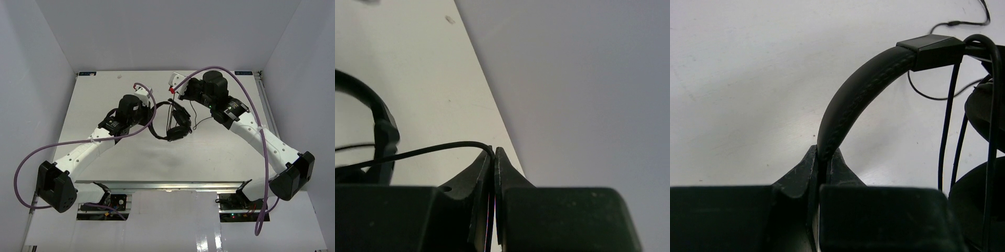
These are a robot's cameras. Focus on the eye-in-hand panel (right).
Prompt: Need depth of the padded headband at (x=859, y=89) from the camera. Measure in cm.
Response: Its depth is about 9.9 cm.

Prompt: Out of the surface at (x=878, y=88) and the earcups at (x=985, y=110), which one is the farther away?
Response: Probably the earcups at (x=985, y=110).

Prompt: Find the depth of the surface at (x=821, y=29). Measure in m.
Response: The depth is 0.359 m.

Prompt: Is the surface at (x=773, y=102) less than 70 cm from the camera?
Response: Yes

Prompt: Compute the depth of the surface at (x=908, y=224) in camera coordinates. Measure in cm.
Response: It's about 3.1 cm away.

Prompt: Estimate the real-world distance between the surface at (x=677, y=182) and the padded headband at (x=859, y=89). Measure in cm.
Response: Best guess: 31.4 cm.

